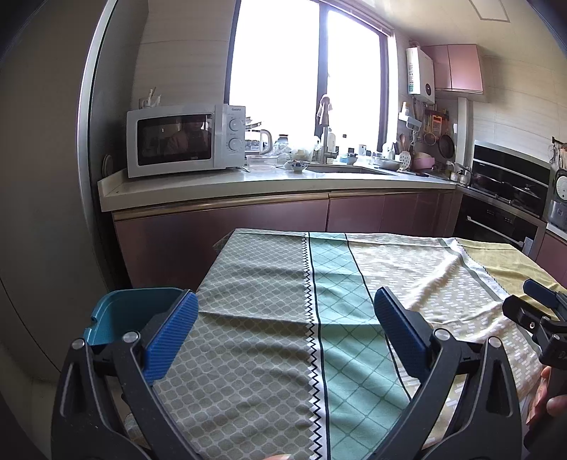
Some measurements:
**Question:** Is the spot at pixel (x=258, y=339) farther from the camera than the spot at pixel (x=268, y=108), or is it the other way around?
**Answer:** The spot at pixel (x=268, y=108).

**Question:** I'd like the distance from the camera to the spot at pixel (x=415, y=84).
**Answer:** About 56.7 in.

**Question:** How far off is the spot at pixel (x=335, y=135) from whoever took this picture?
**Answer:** About 52.5 in.

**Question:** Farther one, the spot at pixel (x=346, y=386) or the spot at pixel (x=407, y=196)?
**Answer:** The spot at pixel (x=407, y=196).

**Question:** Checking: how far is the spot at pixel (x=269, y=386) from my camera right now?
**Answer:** About 6.5 in.

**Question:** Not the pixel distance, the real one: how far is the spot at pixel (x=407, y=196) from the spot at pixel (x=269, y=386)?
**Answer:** About 45.3 in.

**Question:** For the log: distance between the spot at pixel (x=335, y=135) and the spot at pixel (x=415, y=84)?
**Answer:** About 45.4 in.

